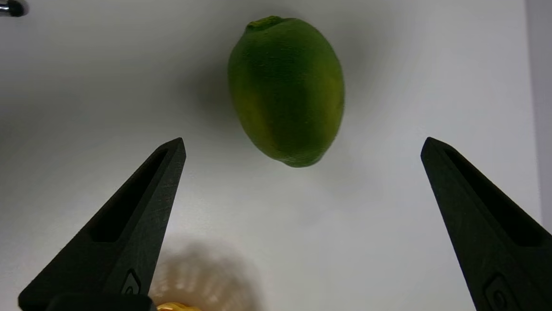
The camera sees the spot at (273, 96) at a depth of 158mm.
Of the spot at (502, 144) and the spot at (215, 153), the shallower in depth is the spot at (215, 153).
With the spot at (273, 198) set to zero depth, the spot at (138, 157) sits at -40mm.
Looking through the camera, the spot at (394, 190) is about 284mm away.
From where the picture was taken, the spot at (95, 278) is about 63mm away.
